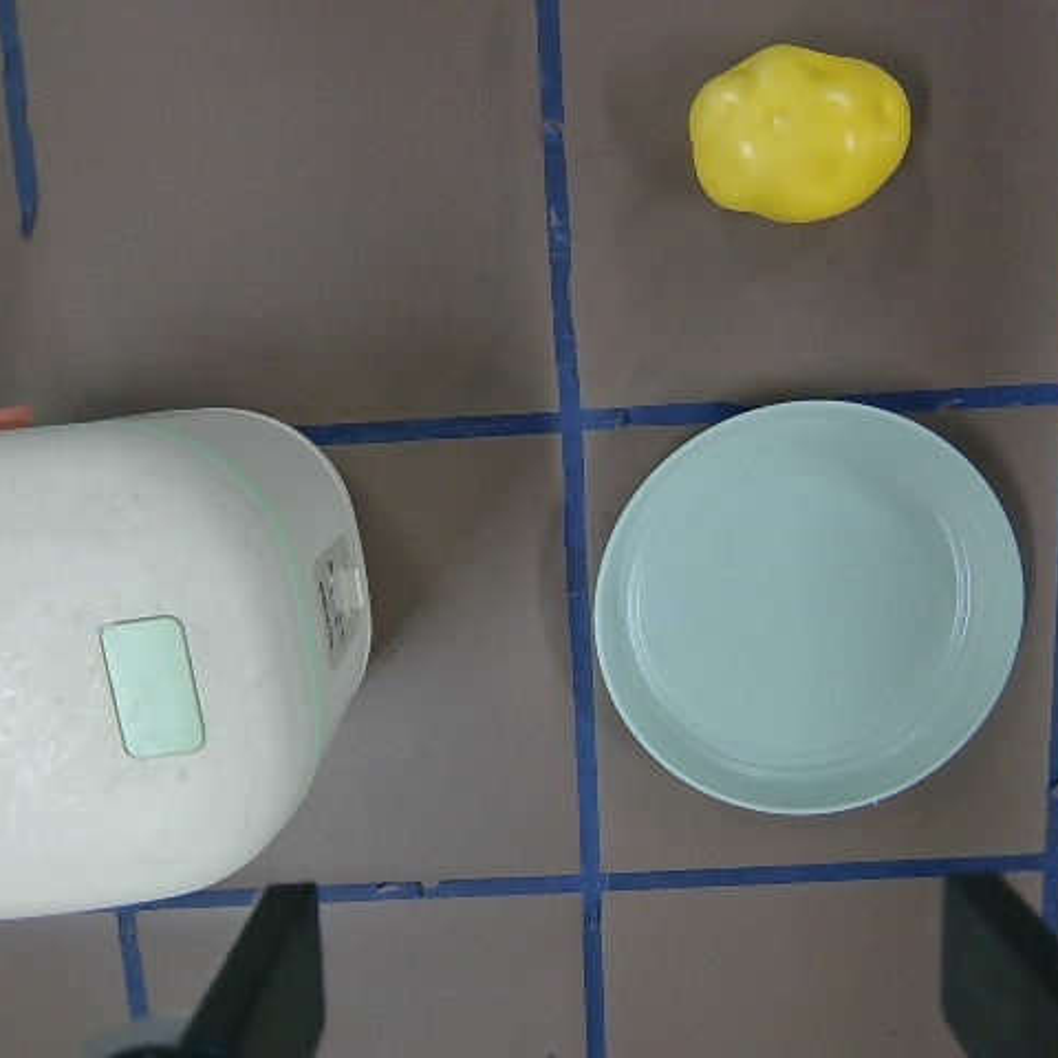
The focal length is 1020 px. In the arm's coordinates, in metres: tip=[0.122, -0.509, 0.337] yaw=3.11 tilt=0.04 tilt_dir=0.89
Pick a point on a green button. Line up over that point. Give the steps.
Green button: at (144, 651)
Going straight down, the gripper lands at: (593, 558)
Error right in the image: about -0.143 m
Error up in the image: about 0.003 m
Image right, in the arm's axes = (cos(yaw), sin(yaw)) = (cos(3.11), sin(3.11)) = (-1.000, 0.032)
Image up, in the arm's axes = (-sin(yaw), cos(yaw)) = (-0.032, -1.000)
Move = error right * image right + error up * image up = -0.143 * (-1.000, 0.032) + 0.003 * (-0.032, -1.000) = (0.143, -0.008) m
New position = tip + move = (0.122, -0.509) + (0.143, -0.008) = (0.265, -0.517) m
Length of the move = sqrt(0.143^2 + (-0.008)^2) = 0.143 m
Lined up before moving (within 0.02 m)? 0.143 >= 0.02, so no
